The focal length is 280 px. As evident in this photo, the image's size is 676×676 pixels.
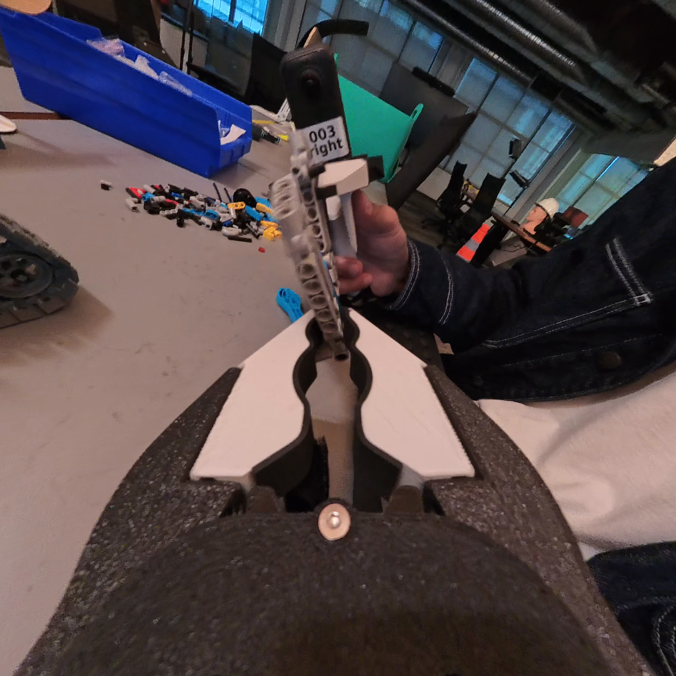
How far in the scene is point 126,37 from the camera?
40.75 inches

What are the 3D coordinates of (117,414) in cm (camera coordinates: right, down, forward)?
(-12.9, 4.5, 16.5)

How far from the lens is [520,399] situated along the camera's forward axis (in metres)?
0.325

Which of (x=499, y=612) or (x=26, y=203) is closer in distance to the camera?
(x=499, y=612)

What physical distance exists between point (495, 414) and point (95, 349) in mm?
370

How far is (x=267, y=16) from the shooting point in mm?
4796

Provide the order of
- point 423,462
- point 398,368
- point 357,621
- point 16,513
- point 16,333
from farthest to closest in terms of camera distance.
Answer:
point 16,333, point 16,513, point 398,368, point 423,462, point 357,621

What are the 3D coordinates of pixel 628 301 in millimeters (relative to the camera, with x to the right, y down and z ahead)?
(256, -32, 250)

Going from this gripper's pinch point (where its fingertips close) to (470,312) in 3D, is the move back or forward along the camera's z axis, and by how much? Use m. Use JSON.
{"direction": "forward", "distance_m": 0.182}

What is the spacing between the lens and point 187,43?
3177 mm

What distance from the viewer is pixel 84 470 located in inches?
5.57

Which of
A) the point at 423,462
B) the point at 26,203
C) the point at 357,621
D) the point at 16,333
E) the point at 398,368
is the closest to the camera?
the point at 357,621

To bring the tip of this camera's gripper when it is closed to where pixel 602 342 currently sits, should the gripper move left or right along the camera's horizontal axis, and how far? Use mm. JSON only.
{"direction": "right", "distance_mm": 254}

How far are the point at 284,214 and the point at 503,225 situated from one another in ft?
13.682

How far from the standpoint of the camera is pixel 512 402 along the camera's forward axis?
12.80 inches

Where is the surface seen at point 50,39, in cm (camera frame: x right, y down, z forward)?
(-37.6, -39.0, 37.0)

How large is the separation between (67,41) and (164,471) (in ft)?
1.994

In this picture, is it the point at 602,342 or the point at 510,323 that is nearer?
the point at 602,342

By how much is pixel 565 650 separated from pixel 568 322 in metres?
0.325

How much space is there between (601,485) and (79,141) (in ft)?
2.299

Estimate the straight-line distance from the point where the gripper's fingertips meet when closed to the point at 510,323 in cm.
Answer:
26.9

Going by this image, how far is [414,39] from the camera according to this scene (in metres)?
4.977

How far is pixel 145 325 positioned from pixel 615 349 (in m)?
0.407

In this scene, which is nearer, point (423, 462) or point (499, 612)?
point (499, 612)

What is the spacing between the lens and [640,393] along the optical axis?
0.233 metres

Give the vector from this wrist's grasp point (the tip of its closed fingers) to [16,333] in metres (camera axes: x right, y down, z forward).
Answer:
(-0.198, 0.012, 0.022)

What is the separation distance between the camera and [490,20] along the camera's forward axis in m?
3.911
